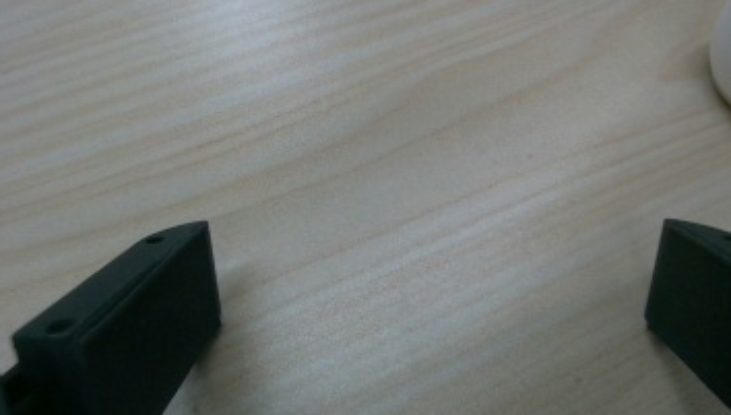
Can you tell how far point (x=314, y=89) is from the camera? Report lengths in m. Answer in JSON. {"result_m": 0.127}
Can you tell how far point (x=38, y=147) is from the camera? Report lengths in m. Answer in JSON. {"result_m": 0.123}
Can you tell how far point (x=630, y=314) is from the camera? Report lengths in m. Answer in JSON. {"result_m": 0.094}
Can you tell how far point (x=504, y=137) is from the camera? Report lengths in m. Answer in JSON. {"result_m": 0.117}
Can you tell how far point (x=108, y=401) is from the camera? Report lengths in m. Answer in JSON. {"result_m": 0.060}
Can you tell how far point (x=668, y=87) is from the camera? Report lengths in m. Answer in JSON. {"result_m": 0.121}
